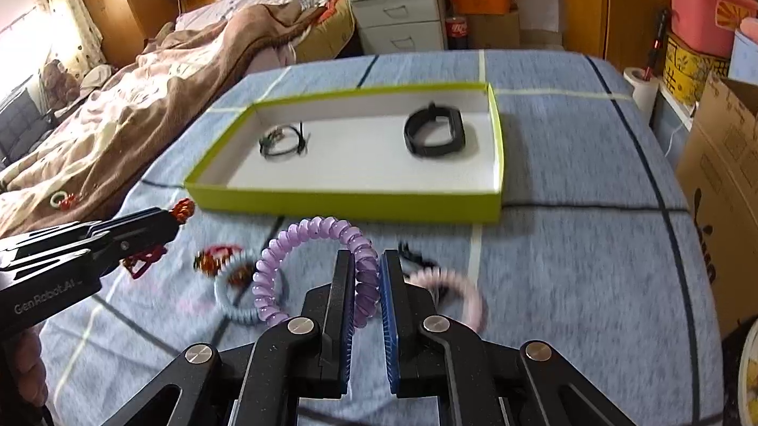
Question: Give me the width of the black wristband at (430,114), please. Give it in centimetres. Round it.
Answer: 5

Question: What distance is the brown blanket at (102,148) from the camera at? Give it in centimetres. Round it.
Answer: 65

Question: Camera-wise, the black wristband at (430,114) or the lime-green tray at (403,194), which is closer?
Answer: lime-green tray

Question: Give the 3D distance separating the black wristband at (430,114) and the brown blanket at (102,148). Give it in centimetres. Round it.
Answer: 81

